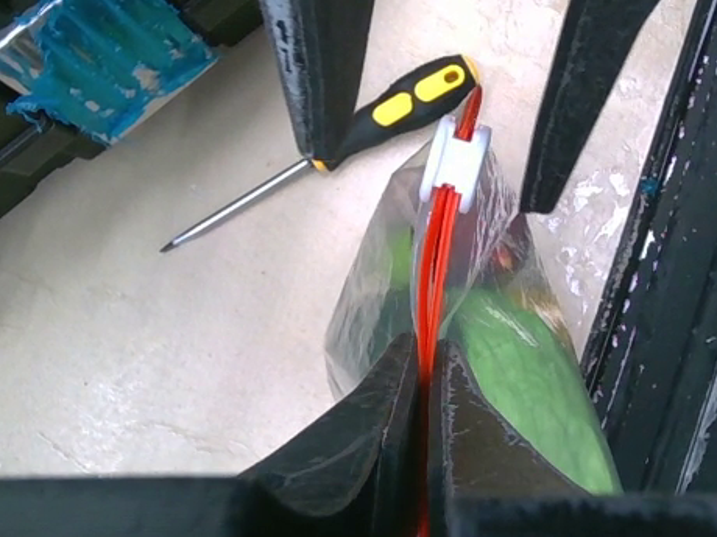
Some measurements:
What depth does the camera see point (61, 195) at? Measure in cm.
The camera is 40.6 centimeters from point (61, 195).
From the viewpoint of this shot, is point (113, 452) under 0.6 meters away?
Yes
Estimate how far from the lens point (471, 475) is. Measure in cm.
Its depth is about 7.6 centimeters.
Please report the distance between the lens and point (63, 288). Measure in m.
Approximately 0.403 meters.
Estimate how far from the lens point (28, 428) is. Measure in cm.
The depth is 40.2 centimeters.
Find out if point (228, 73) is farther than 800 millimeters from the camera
No
